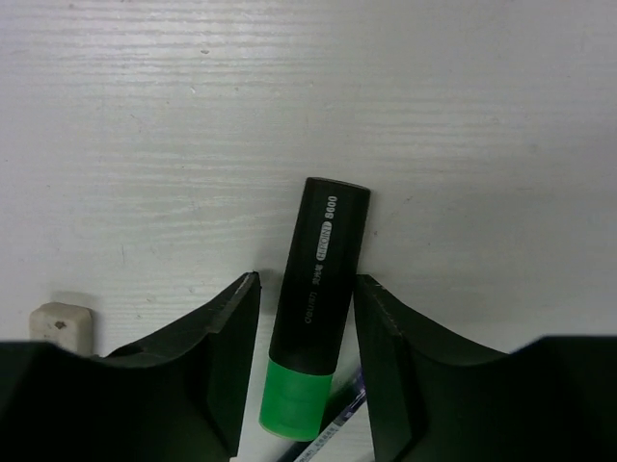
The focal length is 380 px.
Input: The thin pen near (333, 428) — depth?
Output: 16.1 centimeters
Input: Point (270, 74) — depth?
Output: 13.3 centimeters
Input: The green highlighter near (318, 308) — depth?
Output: 13.8 centimeters
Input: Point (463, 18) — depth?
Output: 12.5 centimeters
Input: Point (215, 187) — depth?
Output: 14.3 centimeters
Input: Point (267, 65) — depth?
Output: 13.2 centimeters
